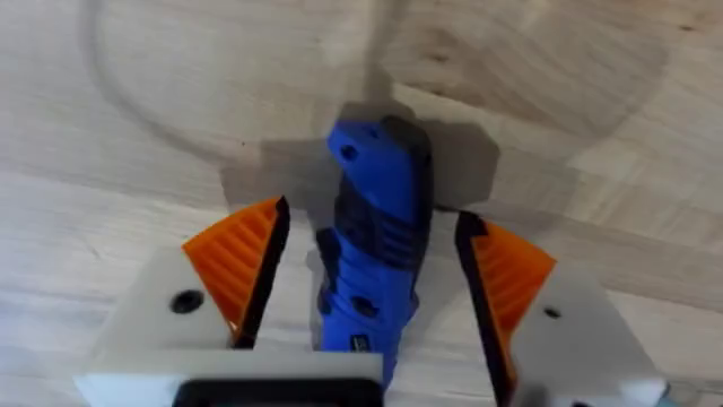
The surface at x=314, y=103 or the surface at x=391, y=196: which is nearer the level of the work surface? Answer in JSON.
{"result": "surface at x=314, y=103"}
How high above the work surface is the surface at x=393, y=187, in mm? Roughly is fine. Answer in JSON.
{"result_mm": 48}
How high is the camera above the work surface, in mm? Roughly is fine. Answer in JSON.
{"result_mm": 174}
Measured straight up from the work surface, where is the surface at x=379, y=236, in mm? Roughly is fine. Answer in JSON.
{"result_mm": 51}
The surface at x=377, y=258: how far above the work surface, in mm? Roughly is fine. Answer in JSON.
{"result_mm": 51}
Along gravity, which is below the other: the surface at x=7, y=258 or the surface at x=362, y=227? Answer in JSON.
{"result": "surface at x=7, y=258"}
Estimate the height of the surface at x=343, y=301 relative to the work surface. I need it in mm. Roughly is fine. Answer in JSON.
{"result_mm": 44}
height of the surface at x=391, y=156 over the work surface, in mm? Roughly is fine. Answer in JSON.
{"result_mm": 46}
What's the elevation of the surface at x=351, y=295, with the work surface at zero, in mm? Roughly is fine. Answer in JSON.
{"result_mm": 44}
